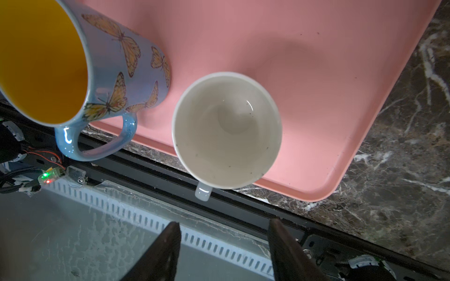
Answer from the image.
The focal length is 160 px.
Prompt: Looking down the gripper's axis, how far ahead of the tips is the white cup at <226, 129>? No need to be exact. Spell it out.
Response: Five inches.

